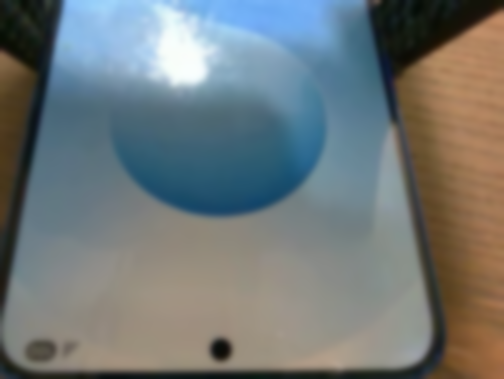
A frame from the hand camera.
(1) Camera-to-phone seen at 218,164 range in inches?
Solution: 3.0
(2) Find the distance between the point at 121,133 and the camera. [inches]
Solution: 3.0
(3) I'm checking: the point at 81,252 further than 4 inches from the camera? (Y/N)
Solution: N.
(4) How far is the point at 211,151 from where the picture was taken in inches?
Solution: 3.0
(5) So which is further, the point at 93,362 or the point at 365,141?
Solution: point at 365,141
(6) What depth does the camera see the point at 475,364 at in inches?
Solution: 2.9
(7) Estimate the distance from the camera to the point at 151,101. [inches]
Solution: 3.1
